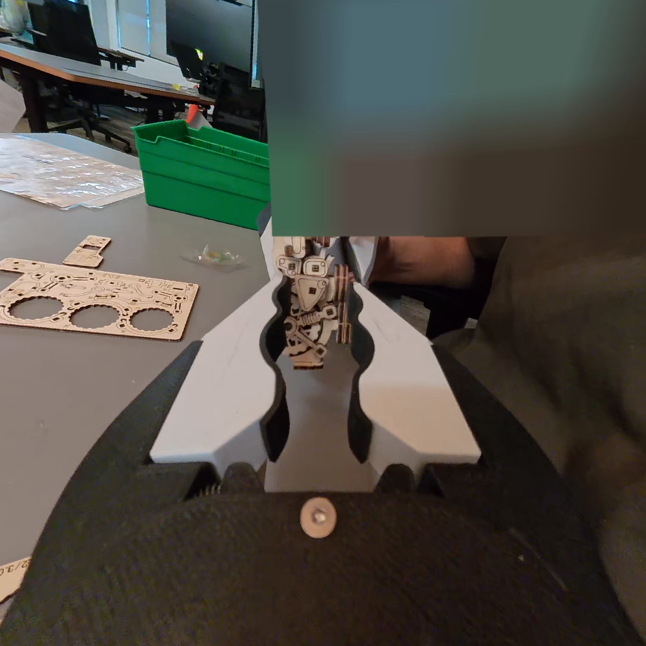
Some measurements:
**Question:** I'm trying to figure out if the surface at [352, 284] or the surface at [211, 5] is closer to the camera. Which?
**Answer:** The surface at [352, 284].

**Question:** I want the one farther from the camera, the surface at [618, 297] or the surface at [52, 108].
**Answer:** The surface at [52, 108].

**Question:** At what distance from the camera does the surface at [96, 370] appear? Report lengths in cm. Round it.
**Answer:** 22cm.

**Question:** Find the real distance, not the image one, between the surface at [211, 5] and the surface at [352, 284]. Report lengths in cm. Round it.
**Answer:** 637cm.

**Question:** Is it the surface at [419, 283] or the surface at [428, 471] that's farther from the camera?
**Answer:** The surface at [419, 283].

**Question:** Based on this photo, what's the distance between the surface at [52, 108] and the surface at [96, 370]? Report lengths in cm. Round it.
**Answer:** 413cm.

